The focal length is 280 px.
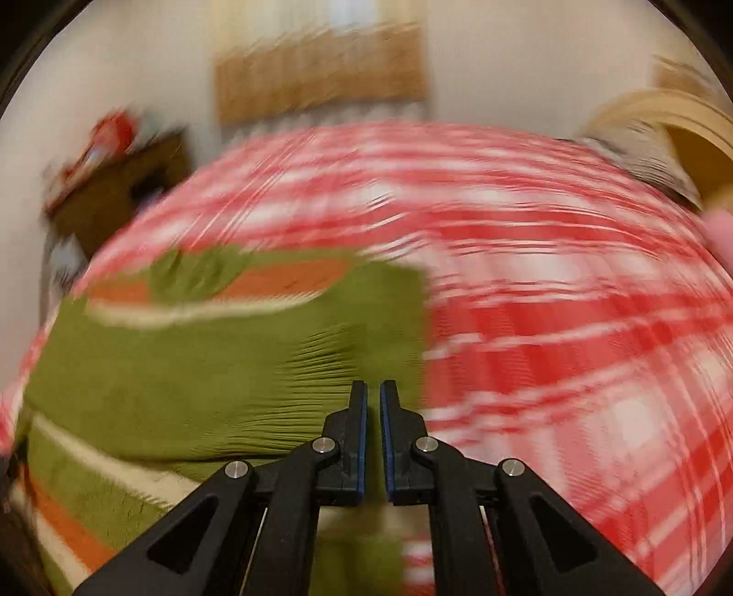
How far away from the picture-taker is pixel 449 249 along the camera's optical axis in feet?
0.856

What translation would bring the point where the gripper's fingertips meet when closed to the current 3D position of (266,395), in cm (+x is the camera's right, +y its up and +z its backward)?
(-5.8, -0.8, -1.6)

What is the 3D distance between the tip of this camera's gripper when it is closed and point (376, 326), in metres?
0.051

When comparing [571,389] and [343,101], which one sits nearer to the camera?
[571,389]

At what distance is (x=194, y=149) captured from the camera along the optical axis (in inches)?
63.45

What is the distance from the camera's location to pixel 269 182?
0.468 m

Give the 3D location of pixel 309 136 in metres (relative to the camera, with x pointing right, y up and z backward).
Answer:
(-0.214, 0.648, -0.859)

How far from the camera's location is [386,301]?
0.183 metres

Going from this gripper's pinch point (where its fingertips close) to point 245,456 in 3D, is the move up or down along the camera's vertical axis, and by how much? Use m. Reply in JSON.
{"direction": "down", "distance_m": 0.036}

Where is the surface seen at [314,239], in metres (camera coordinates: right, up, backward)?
(-0.057, 0.081, -0.290)

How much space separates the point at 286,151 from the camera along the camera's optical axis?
2.263 feet

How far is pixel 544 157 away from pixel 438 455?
85.1 centimetres

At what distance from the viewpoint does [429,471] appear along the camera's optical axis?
0.073m

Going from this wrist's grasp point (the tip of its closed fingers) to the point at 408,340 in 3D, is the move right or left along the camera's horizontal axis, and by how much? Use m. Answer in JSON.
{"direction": "right", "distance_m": 0.023}

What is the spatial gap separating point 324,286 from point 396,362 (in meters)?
0.093

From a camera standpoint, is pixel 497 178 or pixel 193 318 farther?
pixel 497 178

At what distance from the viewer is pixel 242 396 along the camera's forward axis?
145 mm

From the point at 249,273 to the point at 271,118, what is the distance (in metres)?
1.959

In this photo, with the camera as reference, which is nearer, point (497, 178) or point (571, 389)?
point (571, 389)

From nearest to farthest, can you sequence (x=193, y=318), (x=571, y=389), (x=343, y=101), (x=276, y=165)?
1. (x=571, y=389)
2. (x=193, y=318)
3. (x=276, y=165)
4. (x=343, y=101)

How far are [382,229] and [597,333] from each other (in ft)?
0.764

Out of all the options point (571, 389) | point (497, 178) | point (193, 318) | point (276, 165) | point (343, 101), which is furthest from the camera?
point (343, 101)

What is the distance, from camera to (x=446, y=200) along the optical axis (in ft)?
1.141

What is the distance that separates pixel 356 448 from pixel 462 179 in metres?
0.453

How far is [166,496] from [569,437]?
0.777 feet

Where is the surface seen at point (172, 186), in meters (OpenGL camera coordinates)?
(-1.385, 0.905, -1.480)

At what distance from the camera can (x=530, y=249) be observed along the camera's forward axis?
0.854 ft
